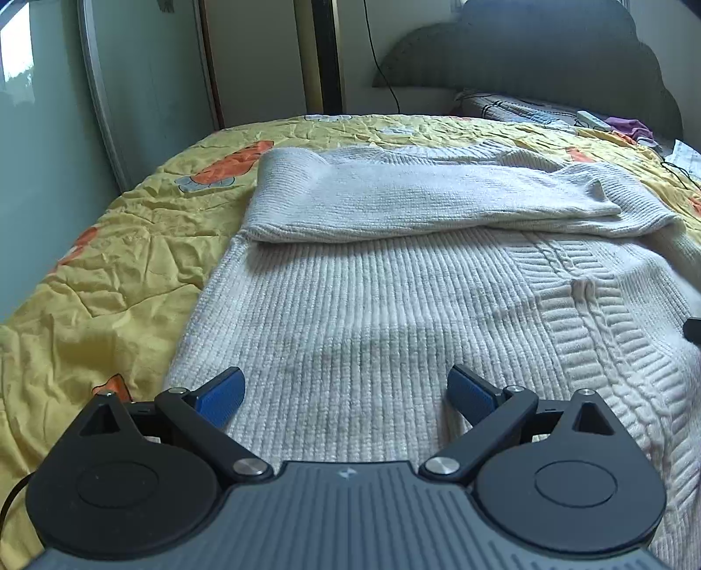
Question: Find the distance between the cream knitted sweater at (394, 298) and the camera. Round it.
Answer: I'd estimate 20 cm.

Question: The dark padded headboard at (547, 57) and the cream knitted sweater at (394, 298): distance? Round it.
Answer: That's roughly 174 cm.

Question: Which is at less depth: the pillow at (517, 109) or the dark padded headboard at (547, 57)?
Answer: The pillow is closer.

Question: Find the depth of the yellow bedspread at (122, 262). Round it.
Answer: Somewhere near 26 cm.

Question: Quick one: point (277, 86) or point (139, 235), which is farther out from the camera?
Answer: That's point (277, 86).

